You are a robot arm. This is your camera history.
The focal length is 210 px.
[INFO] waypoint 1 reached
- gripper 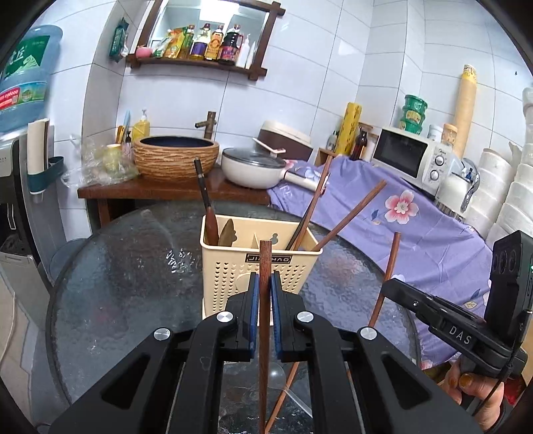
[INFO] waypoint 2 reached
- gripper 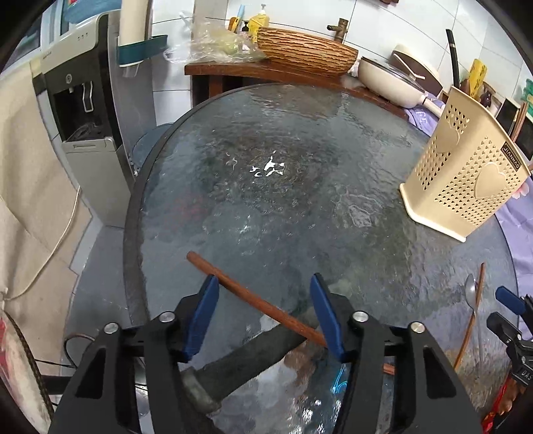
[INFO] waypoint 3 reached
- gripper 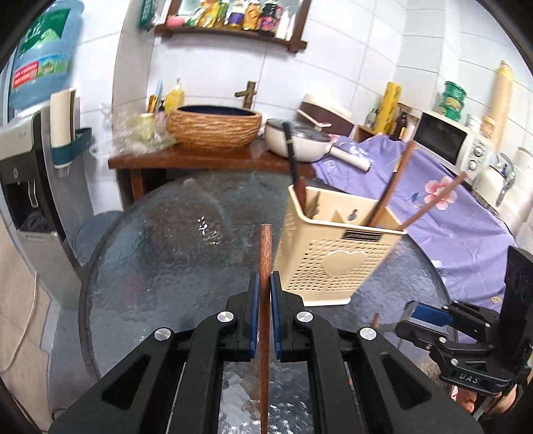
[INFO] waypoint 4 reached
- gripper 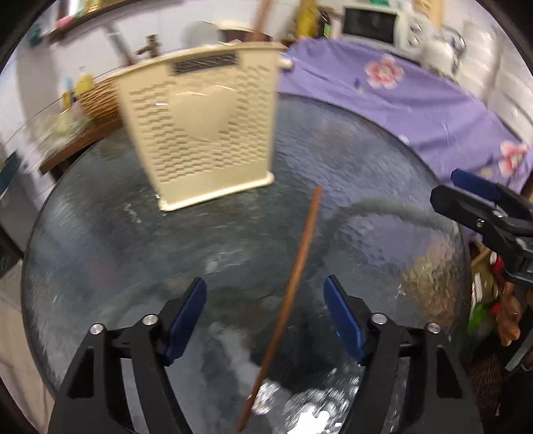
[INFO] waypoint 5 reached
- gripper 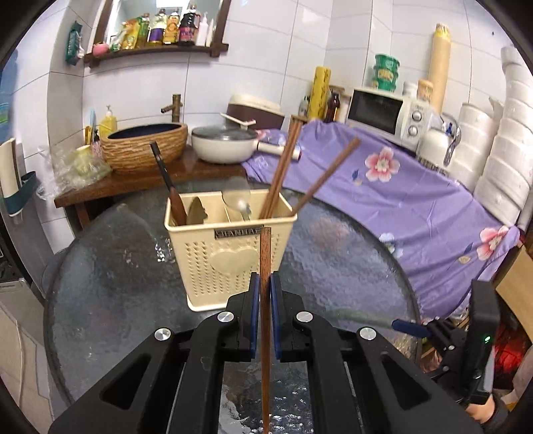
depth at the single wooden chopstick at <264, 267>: 12.9 cm.
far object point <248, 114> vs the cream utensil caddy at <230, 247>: Point <248, 114>.
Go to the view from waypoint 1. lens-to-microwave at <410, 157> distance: 76.5 cm.
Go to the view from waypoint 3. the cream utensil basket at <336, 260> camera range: 21.7 cm.
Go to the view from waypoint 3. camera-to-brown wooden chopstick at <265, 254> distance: 12.6 cm.
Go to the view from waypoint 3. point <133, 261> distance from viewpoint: 27.5 cm.
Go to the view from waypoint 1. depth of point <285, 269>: 23.6 cm.
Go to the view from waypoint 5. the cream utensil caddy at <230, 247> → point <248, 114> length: 83.9 cm.
